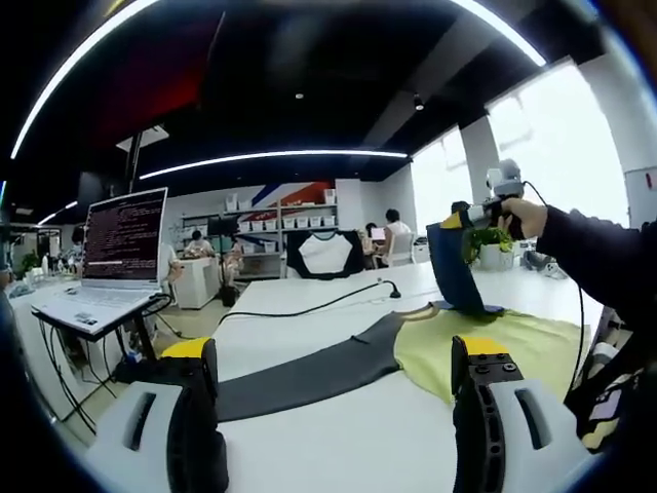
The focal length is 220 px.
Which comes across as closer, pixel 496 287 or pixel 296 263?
pixel 496 287

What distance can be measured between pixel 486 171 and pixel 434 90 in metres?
1.298

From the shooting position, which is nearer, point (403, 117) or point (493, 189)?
point (493, 189)

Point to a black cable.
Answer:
(304, 313)

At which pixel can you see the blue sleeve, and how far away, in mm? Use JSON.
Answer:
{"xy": [451, 271], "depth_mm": 404}

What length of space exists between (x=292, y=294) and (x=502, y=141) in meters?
3.064

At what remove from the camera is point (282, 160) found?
4474 millimetres

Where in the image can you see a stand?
[93, 330]

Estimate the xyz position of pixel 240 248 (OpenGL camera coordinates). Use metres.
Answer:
(-2.325, -0.098, -4.922)

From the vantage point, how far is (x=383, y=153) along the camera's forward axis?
3989mm

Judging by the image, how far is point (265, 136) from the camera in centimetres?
326.2

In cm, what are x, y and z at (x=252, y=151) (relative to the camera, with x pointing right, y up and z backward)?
(-163.8, 180.8, -371.9)

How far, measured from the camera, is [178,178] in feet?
13.555

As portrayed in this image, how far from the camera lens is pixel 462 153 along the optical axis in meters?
2.801

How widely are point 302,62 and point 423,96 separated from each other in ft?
5.307

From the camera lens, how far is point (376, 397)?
0.223 m

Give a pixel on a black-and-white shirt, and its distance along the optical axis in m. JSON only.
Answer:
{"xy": [324, 250], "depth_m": 1.315}

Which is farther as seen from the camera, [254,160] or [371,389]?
[254,160]

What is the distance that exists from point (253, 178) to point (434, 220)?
437.8cm

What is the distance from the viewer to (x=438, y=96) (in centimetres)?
213.8

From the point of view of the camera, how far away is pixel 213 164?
404.4 centimetres
